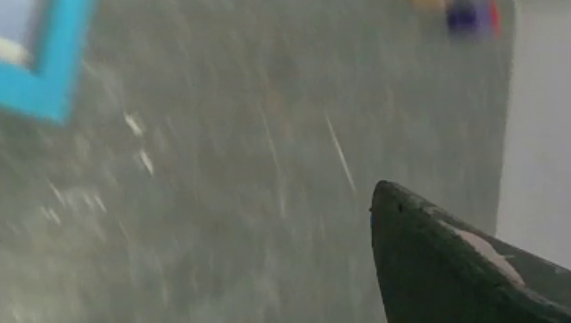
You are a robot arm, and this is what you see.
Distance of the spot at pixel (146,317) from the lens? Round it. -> Somewhere near 41 cm.
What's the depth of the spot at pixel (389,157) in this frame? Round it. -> Close to 67 cm.
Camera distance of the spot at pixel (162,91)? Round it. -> 42 cm or so.
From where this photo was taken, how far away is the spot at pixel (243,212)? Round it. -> Roughly 49 cm.
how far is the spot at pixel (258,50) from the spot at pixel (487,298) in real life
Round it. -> Around 41 cm, point to point.
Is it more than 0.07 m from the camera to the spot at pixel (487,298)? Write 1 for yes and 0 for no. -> 1
